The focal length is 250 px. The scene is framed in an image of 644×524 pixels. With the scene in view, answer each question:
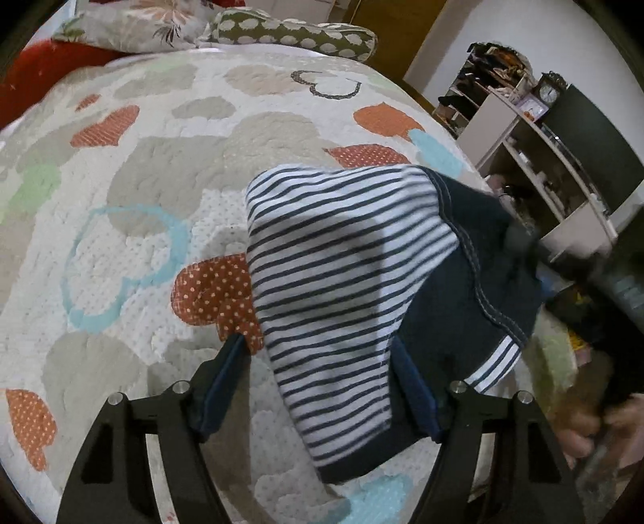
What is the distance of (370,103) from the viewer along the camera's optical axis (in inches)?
11.62

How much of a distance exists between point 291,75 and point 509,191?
1.487 metres

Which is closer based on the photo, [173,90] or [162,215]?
[162,215]

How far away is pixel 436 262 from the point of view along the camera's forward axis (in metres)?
0.121

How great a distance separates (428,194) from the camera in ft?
0.398

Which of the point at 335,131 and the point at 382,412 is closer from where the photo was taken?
the point at 382,412

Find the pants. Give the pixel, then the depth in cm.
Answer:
(341, 258), 11.3 cm

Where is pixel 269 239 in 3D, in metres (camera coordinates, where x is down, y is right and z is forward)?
(-0.015, -0.025, 0.119)

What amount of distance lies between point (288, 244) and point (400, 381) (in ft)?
0.268

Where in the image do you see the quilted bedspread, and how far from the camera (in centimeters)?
(140, 169), 14.4 centimeters

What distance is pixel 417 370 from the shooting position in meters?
0.087

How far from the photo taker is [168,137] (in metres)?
0.168

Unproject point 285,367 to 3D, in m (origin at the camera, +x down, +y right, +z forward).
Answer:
(0.045, -0.016, 0.110)

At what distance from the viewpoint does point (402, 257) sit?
0.372ft

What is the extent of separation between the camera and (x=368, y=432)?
0.092 m

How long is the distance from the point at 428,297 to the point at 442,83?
111.53 inches

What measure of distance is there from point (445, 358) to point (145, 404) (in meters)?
0.131

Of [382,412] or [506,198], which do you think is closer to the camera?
[382,412]

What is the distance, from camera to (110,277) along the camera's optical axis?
0.345ft
